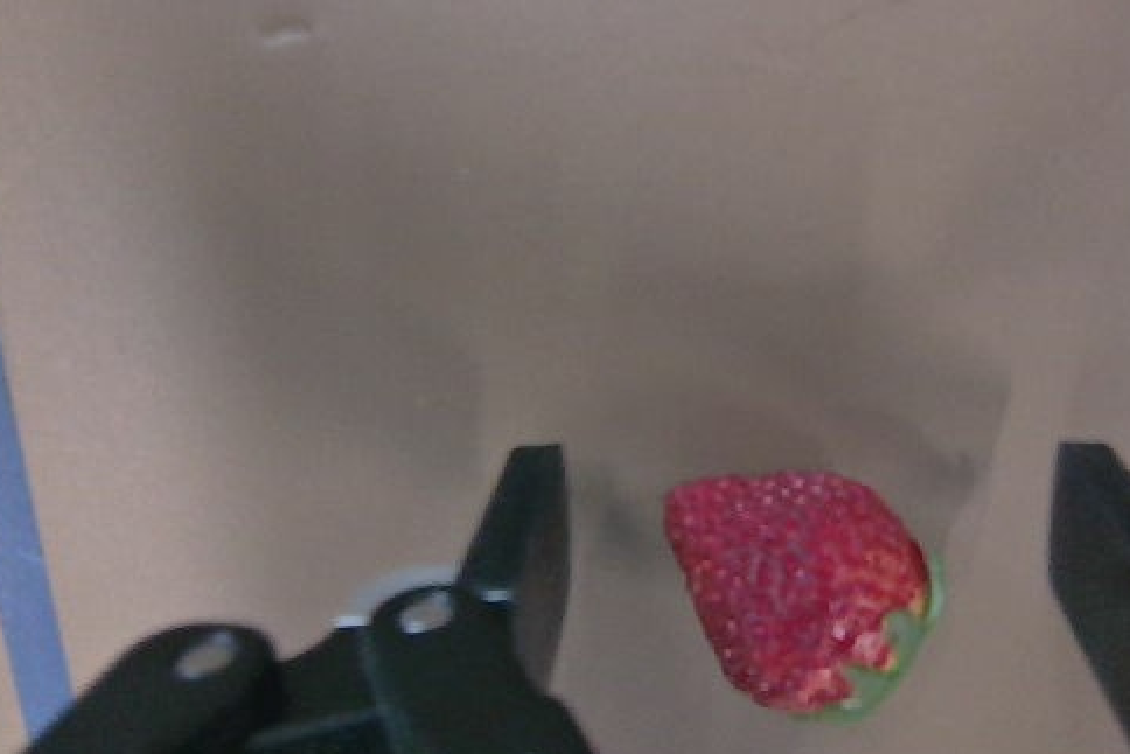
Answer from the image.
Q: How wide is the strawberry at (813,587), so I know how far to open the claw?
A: 3.2 cm
